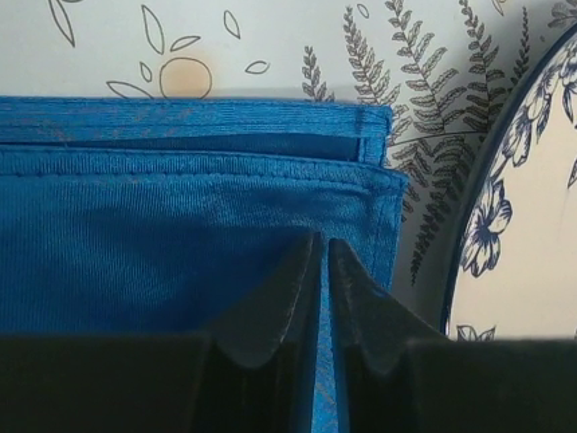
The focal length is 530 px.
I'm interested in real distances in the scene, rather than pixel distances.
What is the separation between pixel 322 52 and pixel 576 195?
5.80 inches

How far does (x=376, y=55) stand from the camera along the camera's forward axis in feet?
0.500

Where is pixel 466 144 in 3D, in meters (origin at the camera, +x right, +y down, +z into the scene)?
(0.065, -0.026, 0.186)

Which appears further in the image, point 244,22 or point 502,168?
point 502,168

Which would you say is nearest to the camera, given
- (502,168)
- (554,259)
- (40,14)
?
(40,14)

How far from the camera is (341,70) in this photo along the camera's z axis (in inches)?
5.77

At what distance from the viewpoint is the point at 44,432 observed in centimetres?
3.1

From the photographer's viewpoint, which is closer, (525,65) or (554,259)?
(525,65)

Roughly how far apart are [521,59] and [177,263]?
0.151 m

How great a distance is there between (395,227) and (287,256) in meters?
0.052

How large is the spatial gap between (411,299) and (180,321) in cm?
8.7

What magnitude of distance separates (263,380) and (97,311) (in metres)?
0.076

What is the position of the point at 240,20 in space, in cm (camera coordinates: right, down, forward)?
(-1.1, -4.8, 12.6)

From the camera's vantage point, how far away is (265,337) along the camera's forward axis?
3.14 inches

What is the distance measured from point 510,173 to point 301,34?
3.98 inches

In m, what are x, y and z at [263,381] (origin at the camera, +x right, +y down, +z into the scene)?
(-0.003, 0.019, 0.062)

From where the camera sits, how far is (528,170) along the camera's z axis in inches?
7.74

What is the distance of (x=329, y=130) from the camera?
146 millimetres

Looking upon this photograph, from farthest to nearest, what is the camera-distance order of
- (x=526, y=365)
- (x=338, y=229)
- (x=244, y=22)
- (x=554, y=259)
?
(x=554, y=259) → (x=338, y=229) → (x=244, y=22) → (x=526, y=365)

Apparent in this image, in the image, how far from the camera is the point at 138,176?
12.1 centimetres

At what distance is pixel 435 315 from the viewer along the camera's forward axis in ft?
0.637

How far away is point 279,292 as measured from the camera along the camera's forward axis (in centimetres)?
10.1

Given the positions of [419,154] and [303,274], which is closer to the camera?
[303,274]
